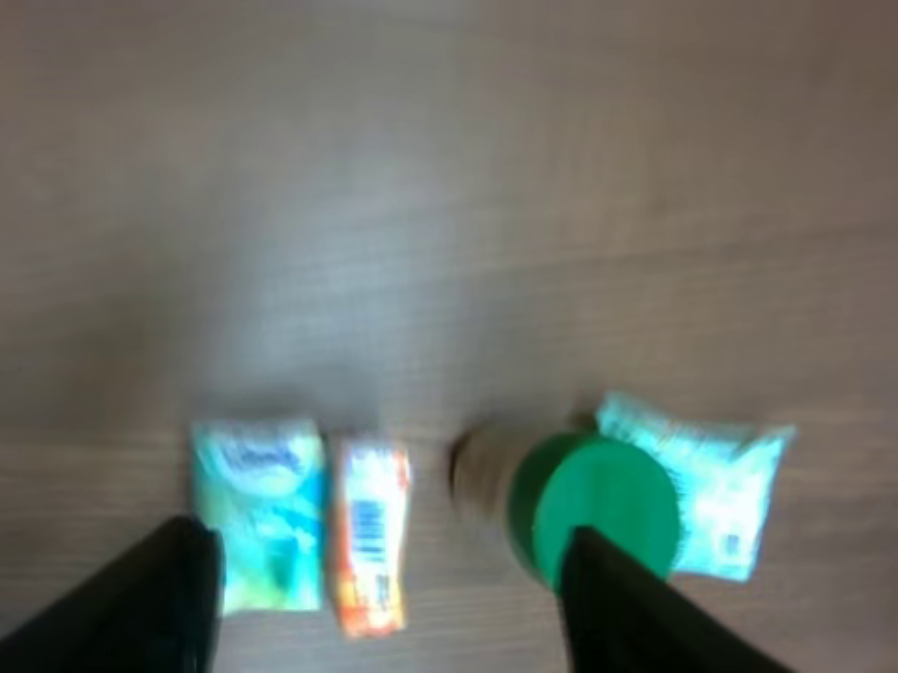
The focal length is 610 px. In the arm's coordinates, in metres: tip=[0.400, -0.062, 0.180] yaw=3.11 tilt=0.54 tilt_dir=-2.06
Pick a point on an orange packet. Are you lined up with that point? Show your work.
Orange packet: at (375, 466)
Where the gripper would land: (281, 431)
Error right in the image ~ 0.033 m
Error up in the image ~ -0.012 m
Image right, in the arm's axes = (cos(yaw), sin(yaw)) = (cos(3.11), sin(3.11)) = (-1.000, 0.032)
Image up, in the arm's axes = (-sin(yaw), cos(yaw)) = (-0.032, -1.000)
Move = error right * image right + error up * image up = 0.033 * (-1.000, 0.032) + (-0.012) * (-0.032, -1.000) = (-0.033, 0.013) m
Target = tip + move = (0.400, -0.062) + (-0.033, 0.013) = (0.367, -0.049) m
Distance to move = sqrt((-0.033)**2 + 0.013**2) = 0.035 m
Lined up (within 0.02 m)? 0.035 >= 0.02, so no
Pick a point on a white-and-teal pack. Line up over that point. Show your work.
White-and-teal pack: at (259, 458)
Where the gripper would land: (281, 431)
Error right in the image ~ -0.010 m
Error up in the image ~ -0.010 m
Image right, in the arm's axes = (cos(yaw), sin(yaw)) = (cos(3.11), sin(3.11)) = (-1.000, 0.032)
Image up, in the arm's axes = (-sin(yaw), cos(yaw)) = (-0.032, -1.000)
Move = error right * image right + error up * image up = -0.010 * (-1.000, 0.032) + (-0.010) * (-0.032, -1.000) = (0.010, 0.010) m
Target = tip + move = (0.400, -0.062) + (0.010, 0.010) = (0.410, -0.052) m
Distance to move = sqrt(0.010**2 + 0.010**2) = 0.014 m
Lined up to begin with (within 0.02 m)? 0.014 < 0.02, so yes
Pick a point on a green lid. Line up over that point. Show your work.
Green lid: at (592, 483)
Where the gripper would land: (281, 431)
Error right in the image ~ 0.108 m
Error up in the image ~ -0.016 m
Image right, in the arm's axes = (cos(yaw), sin(yaw)) = (cos(3.11), sin(3.11)) = (-1.000, 0.032)
Image up, in the arm's axes = (-sin(yaw), cos(yaw)) = (-0.032, -1.000)
Move = error right * image right + error up * image up = 0.108 * (-1.000, 0.032) + (-0.016) * (-0.032, -1.000) = (-0.107, 0.019) m
Target = tip + move = (0.400, -0.062) + (-0.107, 0.019) = (0.293, -0.043) m
Distance to move = sqrt((-0.107)**2 + 0.019**2) = 0.109 m
Lined up to begin with (within 0.02 m)? 0.109 >= 0.02, so no
